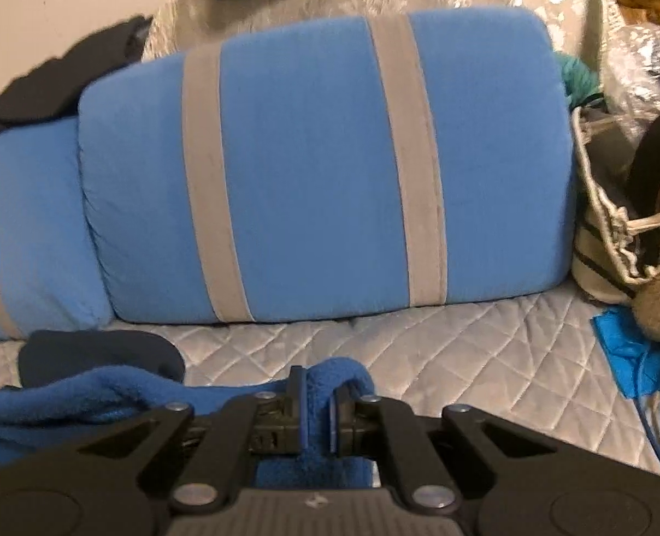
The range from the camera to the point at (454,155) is 37.8 cm.
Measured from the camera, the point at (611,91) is 34.6 cm away.
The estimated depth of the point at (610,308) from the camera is 37.5 cm.
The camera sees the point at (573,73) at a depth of 40.0 cm.
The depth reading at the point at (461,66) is 36.0 cm.
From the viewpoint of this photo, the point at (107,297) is 47.7 cm away.
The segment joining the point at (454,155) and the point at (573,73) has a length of 22.4 cm.
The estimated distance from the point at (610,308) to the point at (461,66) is 30.2 cm.
